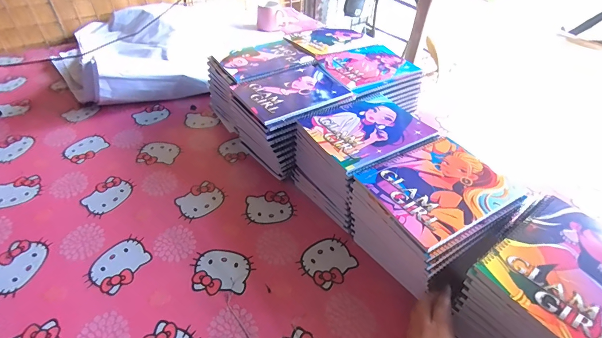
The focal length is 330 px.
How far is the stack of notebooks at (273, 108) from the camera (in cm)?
72.0
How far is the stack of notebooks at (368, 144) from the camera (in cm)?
59.6
